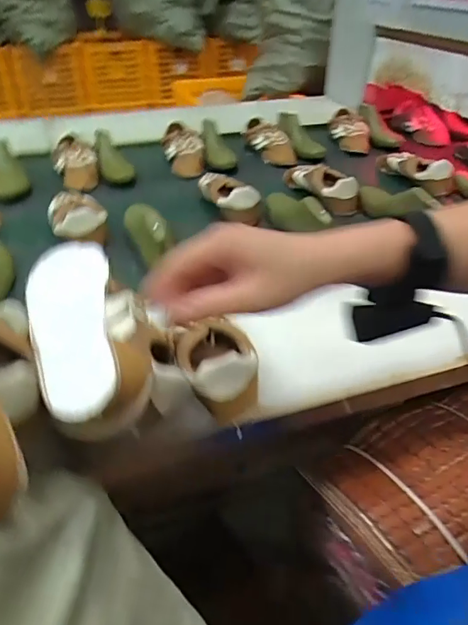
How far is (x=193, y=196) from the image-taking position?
1278mm

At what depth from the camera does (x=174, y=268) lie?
12.30 inches

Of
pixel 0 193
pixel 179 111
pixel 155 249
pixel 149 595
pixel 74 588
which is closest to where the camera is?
pixel 74 588

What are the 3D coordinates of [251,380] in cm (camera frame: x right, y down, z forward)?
(1.9, 7.1, 49.9)

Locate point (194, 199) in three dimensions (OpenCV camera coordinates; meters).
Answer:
(-0.106, -0.304, 1.286)

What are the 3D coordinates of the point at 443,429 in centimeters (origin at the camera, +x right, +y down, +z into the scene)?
(30.5, 16.9, 69.4)

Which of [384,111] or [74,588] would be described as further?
[384,111]

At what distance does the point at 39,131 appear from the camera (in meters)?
1.456

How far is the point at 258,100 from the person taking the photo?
1.925 m

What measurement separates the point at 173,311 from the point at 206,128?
118.2 centimetres

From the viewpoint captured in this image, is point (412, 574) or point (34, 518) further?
point (412, 574)

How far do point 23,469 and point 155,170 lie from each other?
101.7 cm

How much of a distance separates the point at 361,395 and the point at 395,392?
2.10 inches

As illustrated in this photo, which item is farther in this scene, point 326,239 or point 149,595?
point 149,595

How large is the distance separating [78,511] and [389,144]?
142.0 cm

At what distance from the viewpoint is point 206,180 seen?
3.501 ft

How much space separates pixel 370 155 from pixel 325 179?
0.379 metres

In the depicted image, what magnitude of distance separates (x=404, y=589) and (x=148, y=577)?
29.2 centimetres

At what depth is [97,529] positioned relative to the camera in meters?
0.403

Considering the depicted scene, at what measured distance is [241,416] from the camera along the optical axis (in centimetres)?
51.6

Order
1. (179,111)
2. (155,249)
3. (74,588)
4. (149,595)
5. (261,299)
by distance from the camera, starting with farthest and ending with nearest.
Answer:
1. (179,111)
2. (155,249)
3. (149,595)
4. (74,588)
5. (261,299)

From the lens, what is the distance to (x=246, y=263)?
0.996ft

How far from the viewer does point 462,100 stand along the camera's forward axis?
1.310 m
